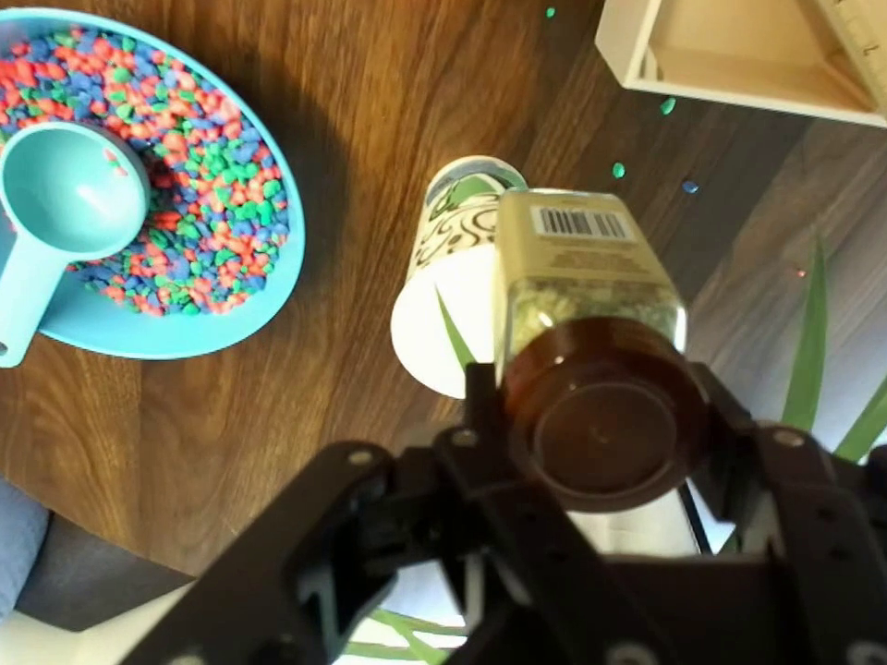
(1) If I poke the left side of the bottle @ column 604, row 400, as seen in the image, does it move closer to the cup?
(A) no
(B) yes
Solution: (A)
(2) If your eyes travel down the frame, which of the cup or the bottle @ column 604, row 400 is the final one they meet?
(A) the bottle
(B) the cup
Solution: (A)
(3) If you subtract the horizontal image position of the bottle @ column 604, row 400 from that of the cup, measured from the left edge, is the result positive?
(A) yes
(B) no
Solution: (B)
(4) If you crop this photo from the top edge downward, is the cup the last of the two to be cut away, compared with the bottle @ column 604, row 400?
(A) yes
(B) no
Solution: (B)
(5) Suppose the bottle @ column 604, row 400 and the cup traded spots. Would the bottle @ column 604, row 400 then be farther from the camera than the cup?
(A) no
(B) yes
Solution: (B)
